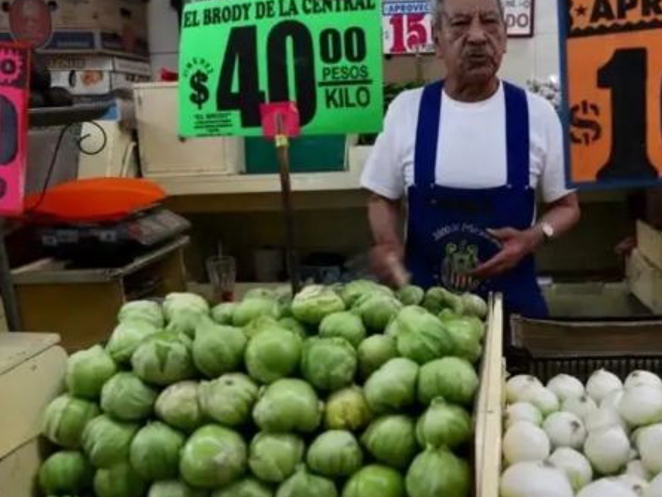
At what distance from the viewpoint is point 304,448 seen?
3.32 feet

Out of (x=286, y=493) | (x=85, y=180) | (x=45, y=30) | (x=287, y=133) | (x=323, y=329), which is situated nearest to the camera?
(x=286, y=493)

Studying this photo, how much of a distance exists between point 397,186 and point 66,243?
4.01 ft

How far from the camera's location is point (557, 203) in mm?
2339

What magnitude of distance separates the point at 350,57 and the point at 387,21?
8.94 feet

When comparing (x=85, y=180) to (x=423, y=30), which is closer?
(x=85, y=180)

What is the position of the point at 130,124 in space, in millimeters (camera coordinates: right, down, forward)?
(-845, -523, 3628)

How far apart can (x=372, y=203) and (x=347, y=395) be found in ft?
4.68

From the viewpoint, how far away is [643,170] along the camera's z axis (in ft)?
4.27

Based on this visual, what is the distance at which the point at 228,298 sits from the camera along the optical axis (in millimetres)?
3415

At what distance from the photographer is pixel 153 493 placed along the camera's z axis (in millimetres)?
993

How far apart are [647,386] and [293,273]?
0.59 metres

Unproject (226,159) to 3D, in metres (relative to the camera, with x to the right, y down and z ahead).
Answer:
(-0.43, -0.36, 3.57)

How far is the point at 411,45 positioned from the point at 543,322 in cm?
257

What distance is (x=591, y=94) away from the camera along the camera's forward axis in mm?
1324

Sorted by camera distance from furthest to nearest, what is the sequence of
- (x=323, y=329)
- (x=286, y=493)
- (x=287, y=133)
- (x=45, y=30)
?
(x=45, y=30) > (x=287, y=133) > (x=323, y=329) > (x=286, y=493)

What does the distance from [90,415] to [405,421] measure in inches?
15.3

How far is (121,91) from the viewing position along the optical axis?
12.1 feet

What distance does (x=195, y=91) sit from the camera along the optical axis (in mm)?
1748

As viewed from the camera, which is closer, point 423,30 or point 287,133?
point 287,133

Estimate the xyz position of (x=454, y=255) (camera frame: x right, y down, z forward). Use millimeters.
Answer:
(316, 18, 2258)

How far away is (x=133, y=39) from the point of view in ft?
14.4
